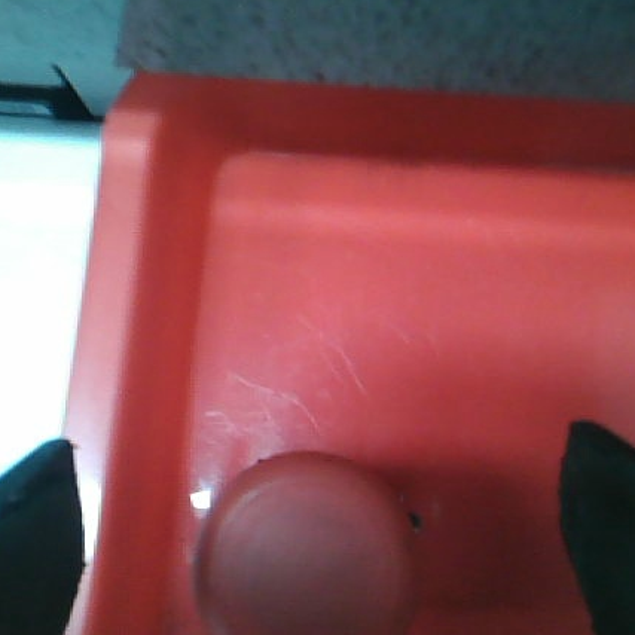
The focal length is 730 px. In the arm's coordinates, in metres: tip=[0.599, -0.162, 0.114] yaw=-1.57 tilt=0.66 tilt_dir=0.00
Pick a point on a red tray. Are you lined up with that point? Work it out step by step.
Red tray: pixel (469, 320)
Spot straight below the gripper: (333, 490)
Offset right in the picture ≈ 0.040 m
Offset up in the picture ≈ 0.048 m
Picture right, in the arm's axes = (cos(yaw), sin(yaw)) = (cos(-1.57), sin(-1.57)) = (0.001, -1.000)
Picture up, in the arm's axes = (-sin(yaw), cos(yaw)) = (1.000, 0.001)
Move = offset right · picture right + offset up · picture up = 0.040 · (0.001, -1.000) + 0.048 · (1.000, 0.001) = (0.048, -0.040) m
New position = tip + move = (0.599, -0.162) + (0.048, -0.040) = (0.647, -0.202) m
Distance to move = √(0.048² + (-0.040)²) = 0.062 m
Lined up (within 0.02 m)? 0.062 ≥ 0.02, so no
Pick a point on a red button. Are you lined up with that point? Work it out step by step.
Red button: pixel (310, 558)
Spot straight below the gripper: (333, 490)
Offset right in the picture ≈ -0.004 m
Offset up in the picture ≈ -0.011 m
Picture right, in the arm's axes = (cos(yaw), sin(yaw)) = (cos(-1.57), sin(-1.57)) = (0.001, -1.000)
Picture up, in the arm's axes = (-sin(yaw), cos(yaw)) = (1.000, 0.001)
Move = offset right · picture right + offset up · picture up = -0.004 · (0.001, -1.000) + (-0.011) · (1.000, 0.001) = (-0.011, 0.004) m
New position = tip + move = (0.599, -0.162) + (-0.011, 0.004) = (0.588, -0.158) m
Distance to move = √((-0.011)² + 0.004²) = 0.012 m
Lined up (within 0.02 m)? 0.012 < 0.02, so yes
